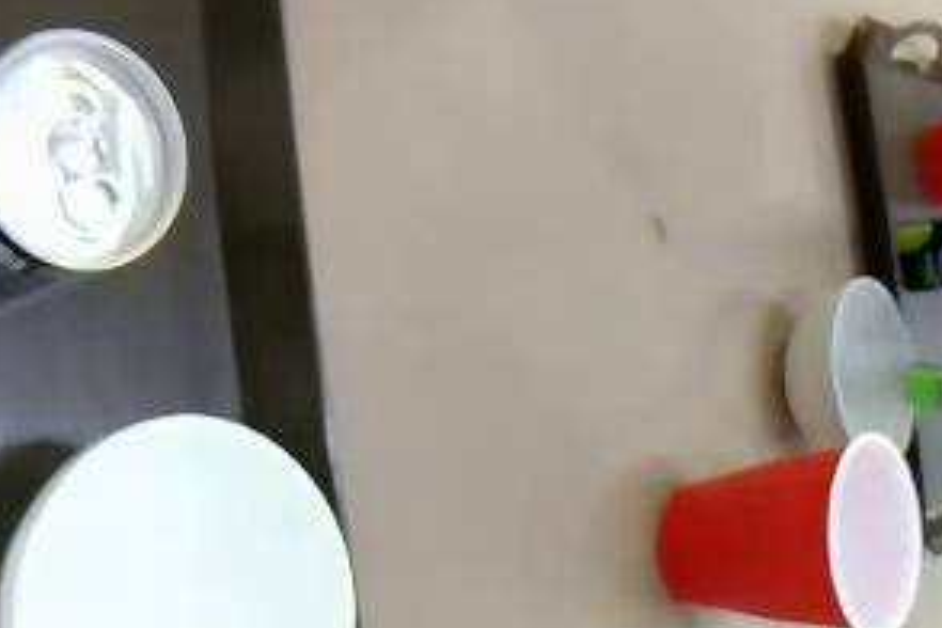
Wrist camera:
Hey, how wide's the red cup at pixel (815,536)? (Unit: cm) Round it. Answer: 8 centimetres
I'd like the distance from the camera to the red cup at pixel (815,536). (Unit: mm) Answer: 525 millimetres
